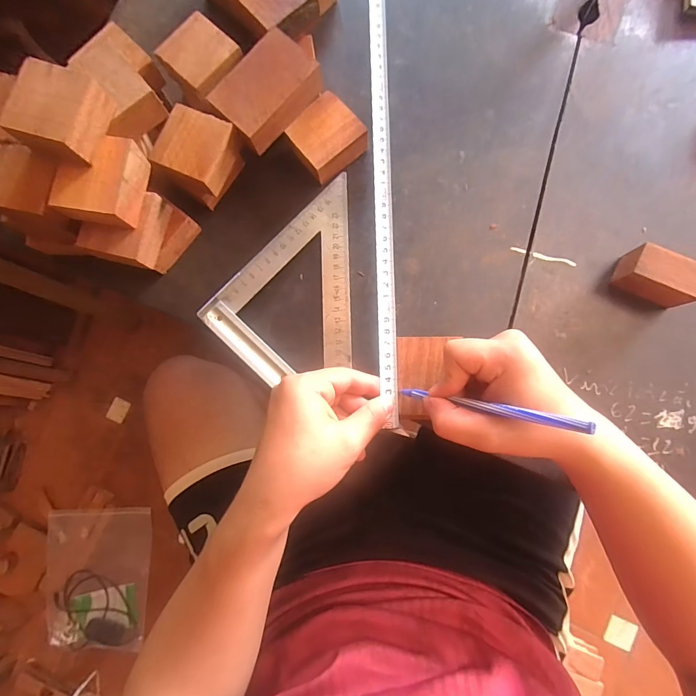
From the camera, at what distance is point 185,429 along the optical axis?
1.838ft

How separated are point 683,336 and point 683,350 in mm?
13

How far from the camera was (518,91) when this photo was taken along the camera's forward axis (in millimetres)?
371

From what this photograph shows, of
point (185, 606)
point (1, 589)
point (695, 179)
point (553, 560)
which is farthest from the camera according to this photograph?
point (1, 589)

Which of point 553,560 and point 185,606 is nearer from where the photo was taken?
point 185,606

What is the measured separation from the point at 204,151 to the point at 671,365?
0.439 m

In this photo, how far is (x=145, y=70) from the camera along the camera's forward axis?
340 millimetres

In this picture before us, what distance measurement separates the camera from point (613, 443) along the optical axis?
0.264 metres

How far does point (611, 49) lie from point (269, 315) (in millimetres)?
413

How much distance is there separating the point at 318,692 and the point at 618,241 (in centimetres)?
45.6

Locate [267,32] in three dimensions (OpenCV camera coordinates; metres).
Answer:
(-0.069, -0.268, 0.328)

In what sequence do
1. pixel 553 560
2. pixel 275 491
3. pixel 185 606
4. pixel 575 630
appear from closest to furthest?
pixel 275 491
pixel 185 606
pixel 553 560
pixel 575 630

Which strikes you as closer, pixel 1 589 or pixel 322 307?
pixel 322 307

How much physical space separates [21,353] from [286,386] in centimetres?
130.1

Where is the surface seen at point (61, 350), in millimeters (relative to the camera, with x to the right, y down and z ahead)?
(-905, 9, 1220)

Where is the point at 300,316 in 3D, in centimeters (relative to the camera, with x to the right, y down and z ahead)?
(-4.4, -2.9, 35.7)

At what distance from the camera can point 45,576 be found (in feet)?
3.739

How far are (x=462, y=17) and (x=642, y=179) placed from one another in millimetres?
235

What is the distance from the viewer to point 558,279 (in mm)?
346

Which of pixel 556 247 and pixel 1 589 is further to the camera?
pixel 1 589

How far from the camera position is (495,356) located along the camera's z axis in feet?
0.818

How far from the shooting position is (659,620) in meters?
0.293

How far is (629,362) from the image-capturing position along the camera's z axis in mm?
336
